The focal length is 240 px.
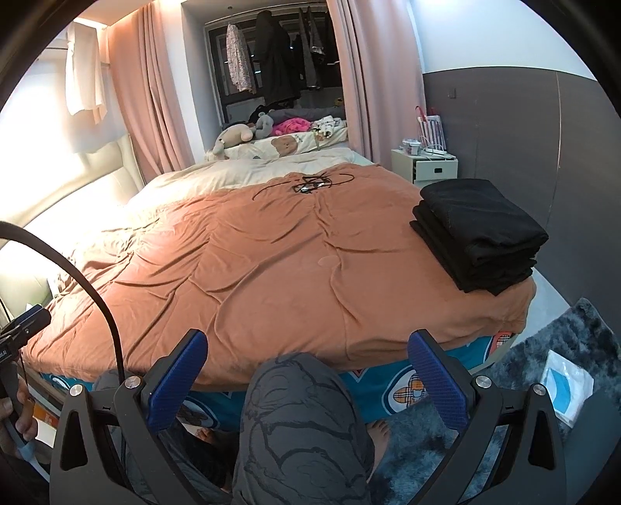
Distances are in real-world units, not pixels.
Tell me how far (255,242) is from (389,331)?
1.189 feet

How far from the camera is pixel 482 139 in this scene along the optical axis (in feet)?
4.17

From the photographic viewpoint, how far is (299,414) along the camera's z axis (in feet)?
0.62

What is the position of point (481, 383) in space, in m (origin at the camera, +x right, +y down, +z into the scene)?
(0.060, 0.043, 0.062)

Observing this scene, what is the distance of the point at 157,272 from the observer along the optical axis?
521mm

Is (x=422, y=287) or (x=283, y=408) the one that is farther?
(x=422, y=287)

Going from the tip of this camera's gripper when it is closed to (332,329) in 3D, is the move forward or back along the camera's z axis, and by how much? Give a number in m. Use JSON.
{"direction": "forward", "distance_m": 0.194}

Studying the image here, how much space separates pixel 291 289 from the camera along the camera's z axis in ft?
1.31

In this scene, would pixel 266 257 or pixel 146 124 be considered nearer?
pixel 266 257

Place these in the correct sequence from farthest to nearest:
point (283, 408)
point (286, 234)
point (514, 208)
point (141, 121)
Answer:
point (141, 121)
point (286, 234)
point (514, 208)
point (283, 408)

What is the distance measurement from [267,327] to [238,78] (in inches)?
86.49

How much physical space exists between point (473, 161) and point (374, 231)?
1.60 metres

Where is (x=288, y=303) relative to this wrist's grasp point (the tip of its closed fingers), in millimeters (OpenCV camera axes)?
(-34, 29, 246)

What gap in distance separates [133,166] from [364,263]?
76.29 inches

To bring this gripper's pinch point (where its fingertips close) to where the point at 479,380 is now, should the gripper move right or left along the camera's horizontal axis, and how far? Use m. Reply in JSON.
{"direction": "right", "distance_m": 0.059}

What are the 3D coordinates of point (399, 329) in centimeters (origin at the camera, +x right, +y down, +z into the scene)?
(11.8, 9.1, 30.1)

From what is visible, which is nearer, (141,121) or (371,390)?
(371,390)

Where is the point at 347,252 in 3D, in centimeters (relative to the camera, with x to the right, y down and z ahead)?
(7.0, -1.5, 45.4)

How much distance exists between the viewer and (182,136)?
4.891ft

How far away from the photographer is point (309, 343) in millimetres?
312

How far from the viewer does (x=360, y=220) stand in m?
0.55

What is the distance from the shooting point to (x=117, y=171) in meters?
1.27

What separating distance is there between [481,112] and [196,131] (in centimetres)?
210.9

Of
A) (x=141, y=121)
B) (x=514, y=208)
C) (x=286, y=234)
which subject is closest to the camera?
(x=514, y=208)

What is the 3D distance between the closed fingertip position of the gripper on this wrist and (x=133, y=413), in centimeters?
9.8

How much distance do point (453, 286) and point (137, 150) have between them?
210.7 centimetres

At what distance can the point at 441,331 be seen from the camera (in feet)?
0.98
